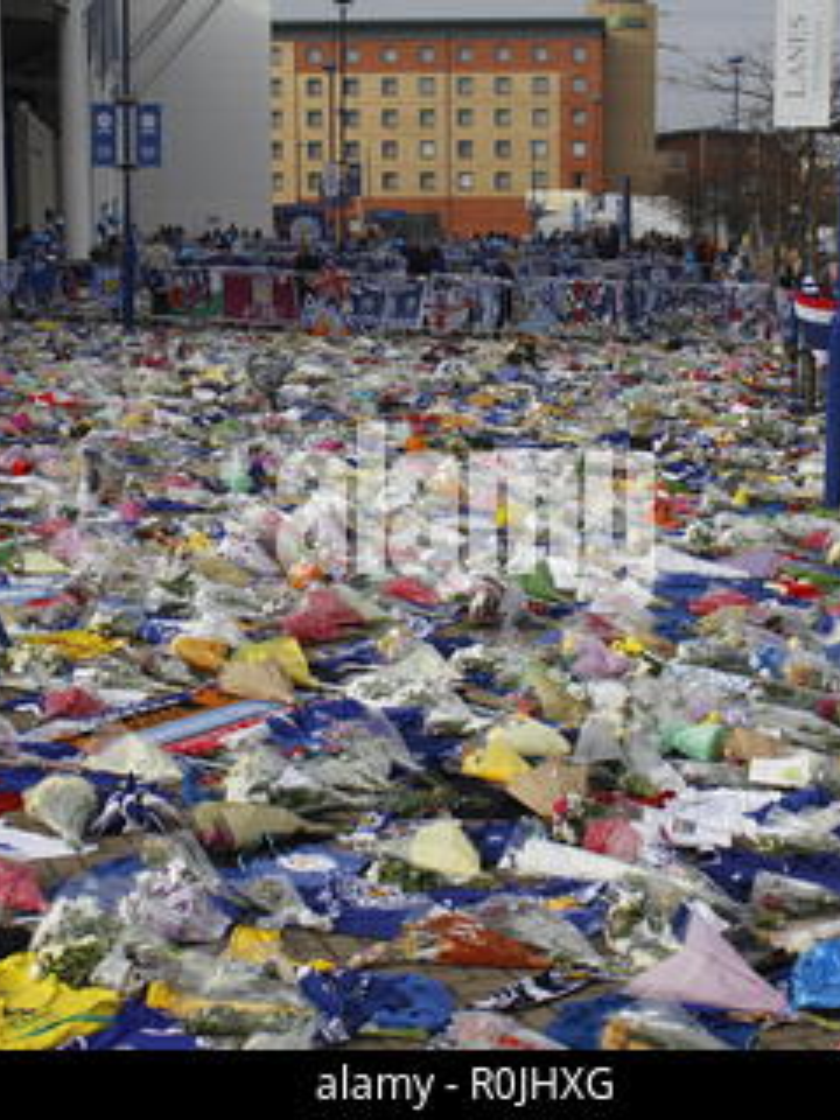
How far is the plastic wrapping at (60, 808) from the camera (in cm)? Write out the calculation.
Edge pixels: (21, 807), (98, 807)
Actual size ≈ 26.8 cm
Apparent size = 98 − 21 = 77 px
Focal length ≈ 1950 px
Depth = focal length × actual size / apparent size = 1950 × 26.8 / 77 = 678.7 cm
